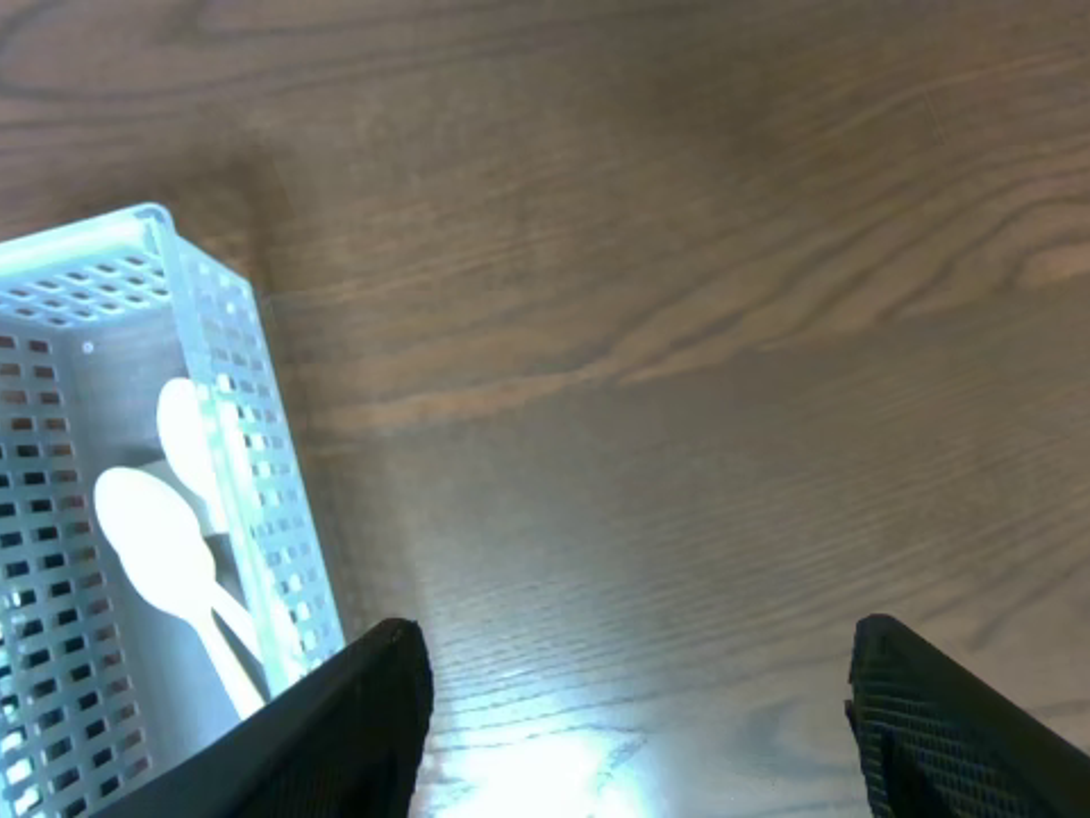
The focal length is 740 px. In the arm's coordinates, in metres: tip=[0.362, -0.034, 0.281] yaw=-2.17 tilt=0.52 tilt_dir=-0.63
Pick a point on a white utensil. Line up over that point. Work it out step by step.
White utensil: pixel (146, 514)
Spot straight below the gripper: (616, 524)
Gap right in the picture ≈ -0.233 m
Gap up in the picture ≈ 0.003 m
Picture right, in the arm's axes = (cos(yaw), sin(yaw)) = (cos(-2.17), sin(-2.17)) = (-0.564, -0.826)
Picture up, in the arm's axes = (-sin(yaw), cos(yaw)) = (0.826, -0.564)
Move = gap right · picture right + gap up · picture up = -0.233 · (-0.564, -0.826) + 0.003 · (0.826, -0.564) = (0.134, 0.191) m
Target = tip + move = (0.362, -0.034) + (0.134, 0.191) = (0.496, 0.157) m
Length of the move = √(0.134² + 0.191²) = 0.233 m
Already lined up (within 0.02 m)? 0.233 ≥ 0.02, so no
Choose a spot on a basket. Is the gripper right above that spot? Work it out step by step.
Basket: pixel (66, 316)
Spot straight below the gripper: (616, 524)
Gap right in the picture ≈ -0.277 m
Gap up in the picture ≈ 0.101 m
Picture right, in the arm's axes = (cos(yaw), sin(yaw)) = (cos(-2.17), sin(-2.17)) = (-0.564, -0.826)
Picture up, in the arm's axes = (-sin(yaw), cos(yaw)) = (0.826, -0.564)
Move = gap right · picture right + gap up · picture up = -0.277 · (-0.564, -0.826) + 0.101 · (0.826, -0.564) = (0.240, 0.172) m
Target = tip + move = (0.362, -0.034) + (0.240, 0.172) = (0.602, 0.138) m
Length of the move = √(0.240² + 0.172²) = 0.295 m
Lined up (within 0.02 m)? 0.295 ≥ 0.02, so no
